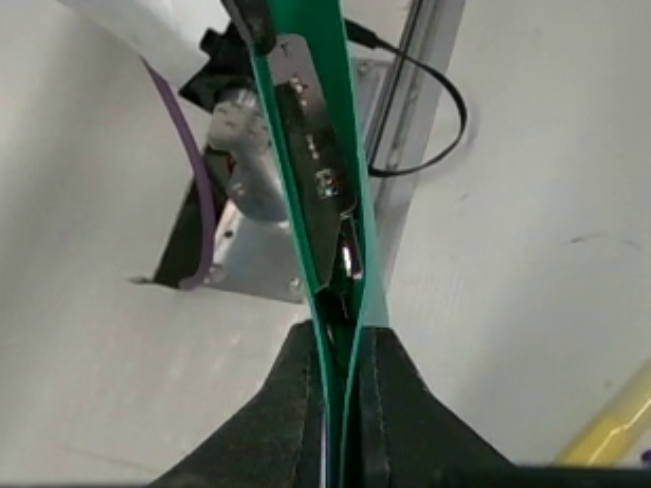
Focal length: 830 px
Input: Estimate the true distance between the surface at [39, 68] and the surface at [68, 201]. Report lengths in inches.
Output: 5.9in.
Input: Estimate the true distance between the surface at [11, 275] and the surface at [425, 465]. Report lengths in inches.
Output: 23.5in.
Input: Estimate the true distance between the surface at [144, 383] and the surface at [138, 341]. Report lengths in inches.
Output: 1.2in.
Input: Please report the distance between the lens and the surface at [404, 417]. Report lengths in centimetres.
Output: 9.9cm.
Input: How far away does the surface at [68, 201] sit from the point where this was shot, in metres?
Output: 0.647m.
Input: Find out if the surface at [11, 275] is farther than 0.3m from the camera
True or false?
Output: True.
